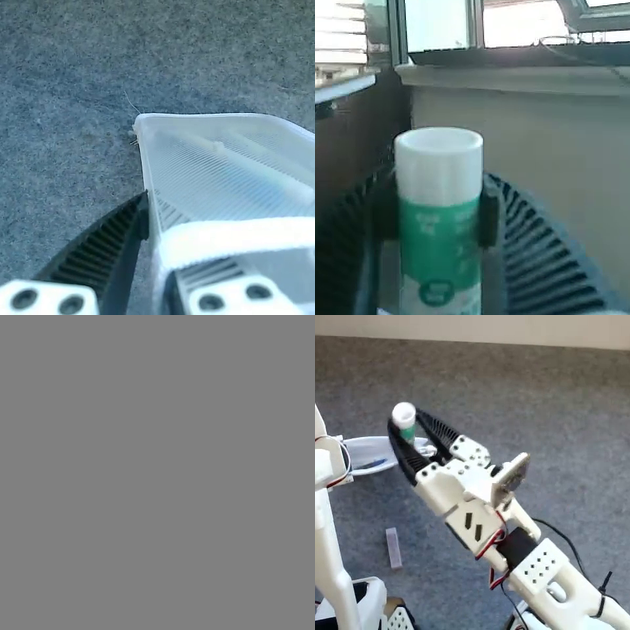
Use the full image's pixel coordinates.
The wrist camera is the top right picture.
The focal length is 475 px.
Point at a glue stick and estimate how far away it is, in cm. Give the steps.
Pixel: (437, 232)
Opposite edges: (400, 234), (478, 234)
Span in the image = 478 - 400 = 78 px
True span ≈ 1.9 cm
Depth = focal length · true span / span in the image = 475 · 1.9 / 78 = 11.6 cm
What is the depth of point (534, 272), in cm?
8.9
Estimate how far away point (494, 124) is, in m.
0.66
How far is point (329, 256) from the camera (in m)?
0.09
